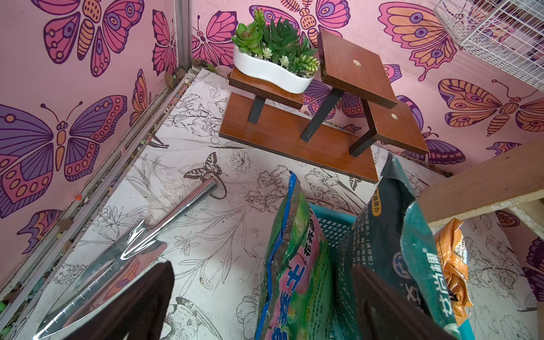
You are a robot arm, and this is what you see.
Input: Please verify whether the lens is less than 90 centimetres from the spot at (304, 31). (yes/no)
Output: yes
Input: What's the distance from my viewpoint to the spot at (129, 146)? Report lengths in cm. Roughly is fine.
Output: ~42 centimetres
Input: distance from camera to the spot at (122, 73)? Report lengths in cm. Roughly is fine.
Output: ~37 centimetres
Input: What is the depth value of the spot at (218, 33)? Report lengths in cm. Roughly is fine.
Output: ~52 centimetres
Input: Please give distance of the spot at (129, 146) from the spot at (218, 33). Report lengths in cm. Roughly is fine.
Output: ~36 centimetres
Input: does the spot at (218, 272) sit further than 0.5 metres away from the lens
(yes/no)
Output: no
